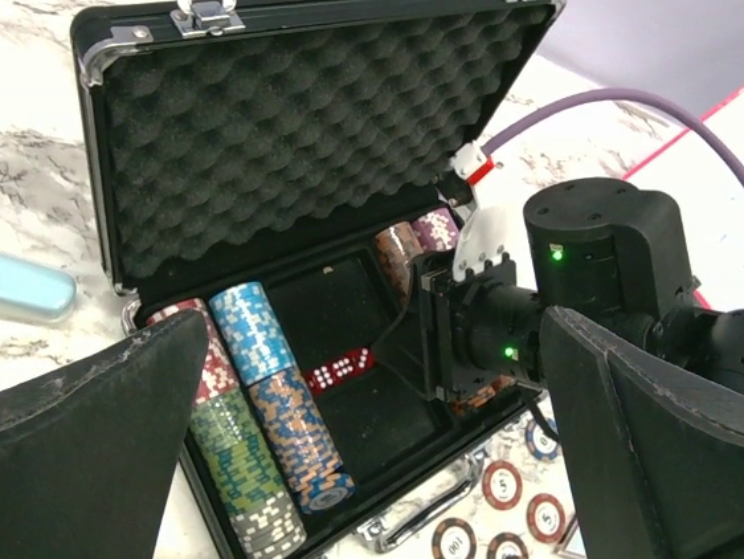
the briefcase at (283, 107) sideways correction (centimetres; use signs: + is right) = -6.1
remaining stroke from the jaw tips to the briefcase at (283, 107) (centimetres) = 19.5
